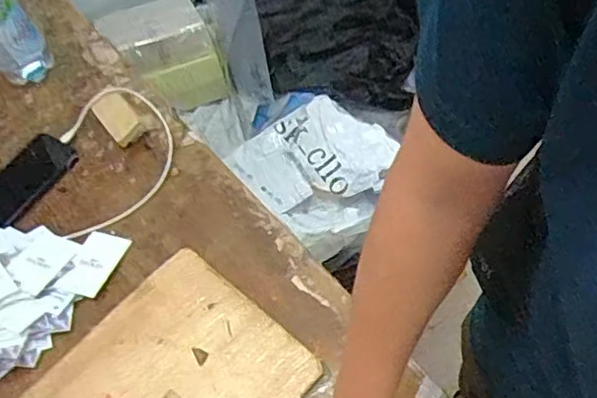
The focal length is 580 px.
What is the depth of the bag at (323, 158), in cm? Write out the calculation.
Endpoints: (266, 127), (368, 221)
Actual span: about 26.5 cm
Apparent span = sqrt((368 - 266)^2 + (221 - 127)^2) = 139 px
Depth = focal length * actual span / apparent span = 580 * 26.5 / 139 = 110.6 cm
